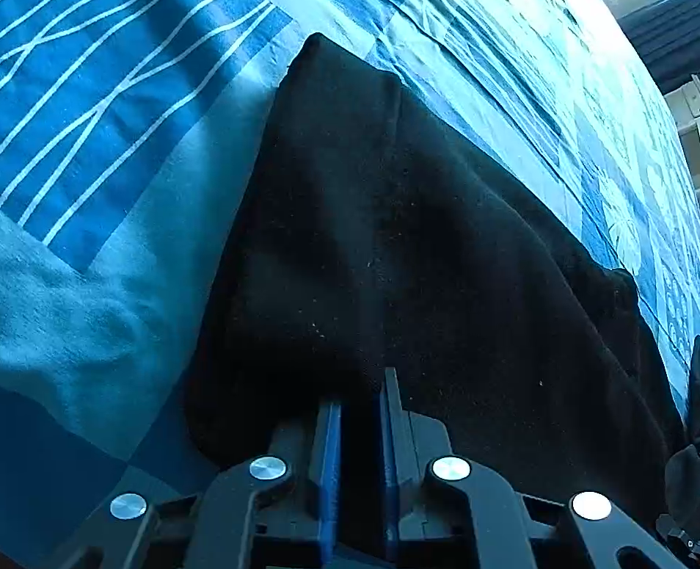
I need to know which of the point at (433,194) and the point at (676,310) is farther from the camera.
That would be the point at (676,310).
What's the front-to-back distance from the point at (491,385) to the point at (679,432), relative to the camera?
Around 0.213 m deeper.
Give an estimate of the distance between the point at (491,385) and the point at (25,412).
Estimated: 0.155 m.
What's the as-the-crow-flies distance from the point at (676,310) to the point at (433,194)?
Looks like 0.575 m.
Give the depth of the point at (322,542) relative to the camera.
It's roughly 0.064 m from the lens.
